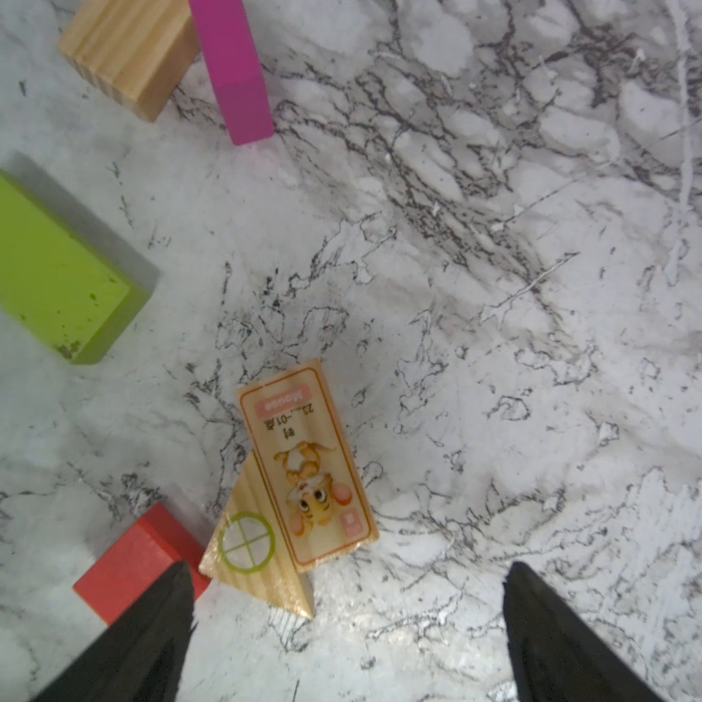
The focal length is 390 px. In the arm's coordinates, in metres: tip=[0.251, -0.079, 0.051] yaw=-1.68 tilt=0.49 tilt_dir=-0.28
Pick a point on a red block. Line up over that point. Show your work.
Red block: pixel (138, 565)
Spot straight below the gripper: (332, 528)
Gap right in the image ≈ -0.061 m
Gap up in the image ≈ -0.009 m
Image right, in the arm's axes = (cos(yaw), sin(yaw)) = (cos(-1.68), sin(-1.68)) = (-0.109, -0.994)
Image up, in the arm's axes = (-sin(yaw), cos(yaw)) = (0.994, -0.109)
Move = gap right · image right + gap up · image up = -0.061 · (-0.109, -0.994) + (-0.009) · (0.994, -0.109) = (-0.002, 0.062) m
Target = tip + move = (0.251, -0.079) + (-0.002, 0.062) = (0.249, -0.017) m
Distance to move = √((-0.002)² + 0.062²) = 0.062 m
Lined up already (within 0.02 m)? 0.062 ≥ 0.02, so no
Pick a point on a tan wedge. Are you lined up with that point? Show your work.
Tan wedge: pixel (254, 553)
Spot straight below the gripper: (332, 528)
Gap right in the image ≈ -0.025 m
Gap up in the image ≈ -0.007 m
Image right, in the arm's axes = (cos(yaw), sin(yaw)) = (cos(-1.68), sin(-1.68)) = (-0.109, -0.994)
Image up, in the arm's axes = (-sin(yaw), cos(yaw)) = (0.994, -0.109)
Move = gap right · image right + gap up · image up = -0.025 · (-0.109, -0.994) + (-0.007) · (0.994, -0.109) = (-0.004, 0.026) m
Target = tip + move = (0.251, -0.079) + (-0.004, 0.026) = (0.247, -0.053) m
Distance to move = √((-0.004)² + 0.026²) = 0.026 m
Lined up (within 0.02 m)? 0.026 ≥ 0.02, so no
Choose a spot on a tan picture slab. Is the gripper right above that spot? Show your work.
Tan picture slab: pixel (307, 468)
Spot straight below the gripper: (332, 528)
Gap right in the image ≈ -0.008 m
Gap up in the image ≈ 0.018 m
Image right, in the arm's axes = (cos(yaw), sin(yaw)) = (cos(-1.68), sin(-1.68)) = (-0.109, -0.994)
Image up, in the arm's axes = (-sin(yaw), cos(yaw)) = (0.994, -0.109)
Move = gap right · image right + gap up · image up = -0.008 · (-0.109, -0.994) + 0.018 · (0.994, -0.109) = (0.019, 0.006) m
Target = tip + move = (0.251, -0.079) + (0.019, 0.006) = (0.270, -0.073) m
Distance to move = √(0.019² + 0.006²) = 0.01992 m
Lined up (within 0.02 m)? 0.01992 < 0.02, so yes
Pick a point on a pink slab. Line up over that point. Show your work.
Pink slab: pixel (234, 66)
Spot straight below the gripper: (332, 528)
Gap right in the image ≈ -0.029 m
Gap up in the image ≈ 0.130 m
Image right, in the arm's axes = (cos(yaw), sin(yaw)) = (cos(-1.68), sin(-1.68)) = (-0.109, -0.994)
Image up, in the arm's axes = (-sin(yaw), cos(yaw)) = (0.994, -0.109)
Move = gap right · image right + gap up · image up = -0.029 · (-0.109, -0.994) + 0.130 · (0.994, -0.109) = (0.132, 0.015) m
Target = tip + move = (0.251, -0.079) + (0.132, 0.015) = (0.383, -0.064) m
Distance to move = √(0.132² + 0.015²) = 0.133 m
Lined up already (within 0.02 m)? 0.133 ≥ 0.02, so no
